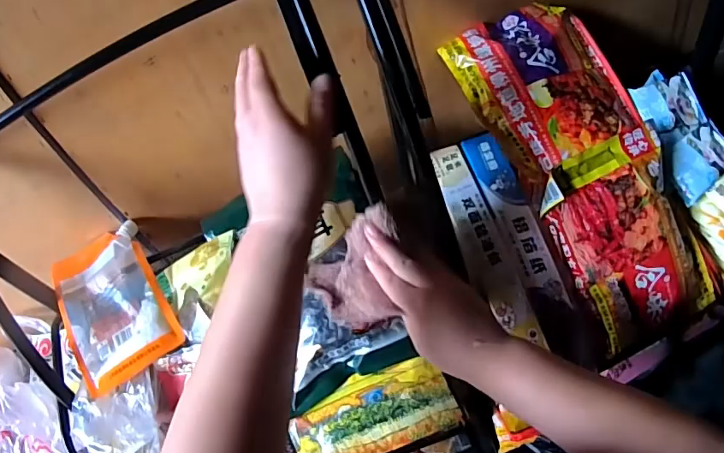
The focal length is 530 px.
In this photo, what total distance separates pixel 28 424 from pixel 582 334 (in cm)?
70.1

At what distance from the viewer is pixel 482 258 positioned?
1.863 ft

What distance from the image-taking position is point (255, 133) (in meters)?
0.380

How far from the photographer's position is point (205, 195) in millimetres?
688

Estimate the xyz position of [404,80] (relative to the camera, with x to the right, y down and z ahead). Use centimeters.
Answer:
(3.6, -13.0, 45.6)

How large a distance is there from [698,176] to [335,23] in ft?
1.539

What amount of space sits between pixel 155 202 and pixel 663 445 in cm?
64.7

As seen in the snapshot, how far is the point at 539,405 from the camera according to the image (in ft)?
1.365

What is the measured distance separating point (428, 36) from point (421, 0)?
0.050 m

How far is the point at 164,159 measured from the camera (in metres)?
0.626

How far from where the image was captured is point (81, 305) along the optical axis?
0.620 metres

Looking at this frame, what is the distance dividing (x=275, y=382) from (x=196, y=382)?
56 mm

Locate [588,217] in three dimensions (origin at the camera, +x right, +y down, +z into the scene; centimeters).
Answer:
(23.9, -1.0, 52.1)

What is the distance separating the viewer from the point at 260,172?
0.377 metres

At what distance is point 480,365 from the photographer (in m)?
0.443

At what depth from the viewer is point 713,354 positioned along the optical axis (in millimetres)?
1264

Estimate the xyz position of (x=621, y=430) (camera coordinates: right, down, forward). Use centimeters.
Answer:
(20.9, 17.0, 37.1)

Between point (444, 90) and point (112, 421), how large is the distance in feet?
2.012
